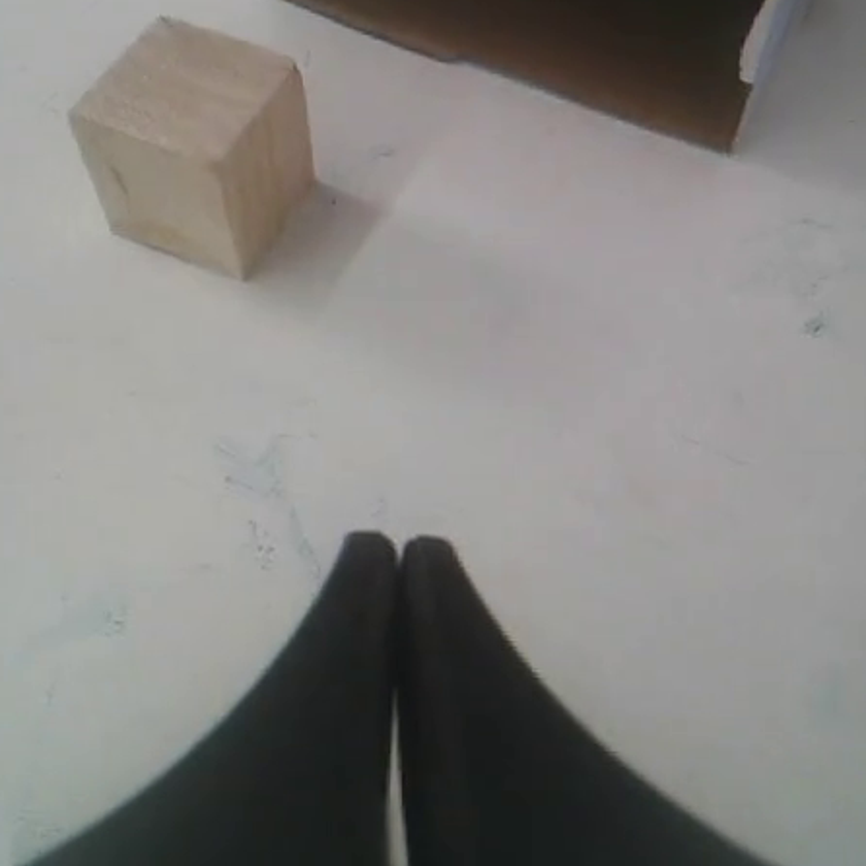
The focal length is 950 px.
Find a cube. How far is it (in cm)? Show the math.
Position in the image: (195, 144)
Opposite edges: (80, 99), (309, 186)
Span in pixels = sqrt((309 - 80)**2 + (186 - 99)**2) = 245 px
Real span ~ 9.6 cm
Depth = focal length * real span / span in pixels = 950 * 9.6 / 245 = 37.2 cm
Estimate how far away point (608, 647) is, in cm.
29.8
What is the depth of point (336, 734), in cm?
7.5
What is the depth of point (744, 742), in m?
0.280
